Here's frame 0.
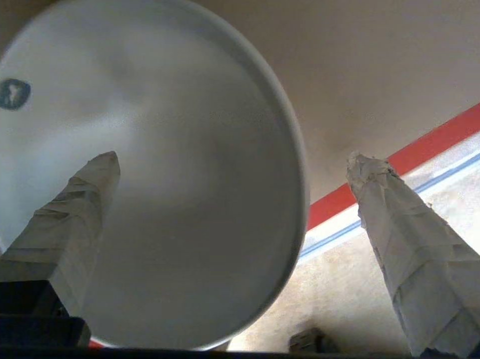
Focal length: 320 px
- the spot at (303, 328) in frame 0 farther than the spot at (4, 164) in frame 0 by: 23.6 inches
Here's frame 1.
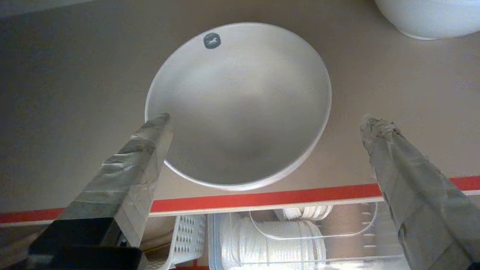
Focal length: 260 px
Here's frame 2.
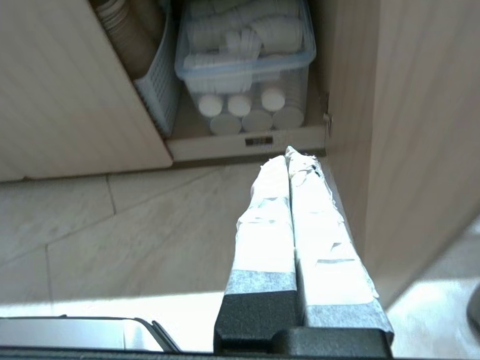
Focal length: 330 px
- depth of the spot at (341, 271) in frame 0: 26.6 inches
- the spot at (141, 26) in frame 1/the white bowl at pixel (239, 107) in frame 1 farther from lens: the spot at (141, 26) in frame 1
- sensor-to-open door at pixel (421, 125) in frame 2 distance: 12.5 inches
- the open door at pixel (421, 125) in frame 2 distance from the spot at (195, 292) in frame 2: 23.8 inches
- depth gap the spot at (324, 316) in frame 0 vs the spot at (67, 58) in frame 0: 23.5 inches
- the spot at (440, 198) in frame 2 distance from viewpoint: 12.2 inches
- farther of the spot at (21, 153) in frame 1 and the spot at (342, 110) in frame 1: the spot at (21, 153) in frame 1
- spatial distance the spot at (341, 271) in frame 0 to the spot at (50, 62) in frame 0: 26.4 inches
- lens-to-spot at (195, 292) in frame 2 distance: 29.5 inches
